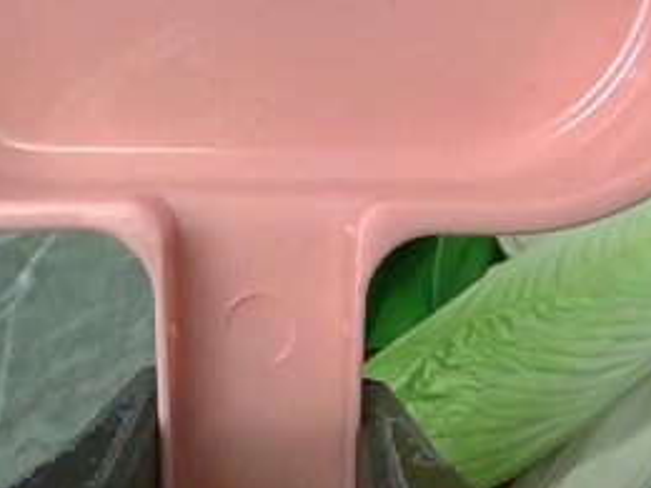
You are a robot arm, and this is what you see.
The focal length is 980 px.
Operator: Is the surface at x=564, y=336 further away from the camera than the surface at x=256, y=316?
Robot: Yep
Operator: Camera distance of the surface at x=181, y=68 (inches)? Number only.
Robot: 5.8
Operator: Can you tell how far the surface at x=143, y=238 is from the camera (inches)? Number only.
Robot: 4.9
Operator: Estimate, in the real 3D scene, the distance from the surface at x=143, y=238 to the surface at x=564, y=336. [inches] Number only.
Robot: 12.3
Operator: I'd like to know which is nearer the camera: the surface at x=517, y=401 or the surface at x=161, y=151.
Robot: surface at x=161, y=151
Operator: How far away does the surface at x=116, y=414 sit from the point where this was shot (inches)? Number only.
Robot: 4.8
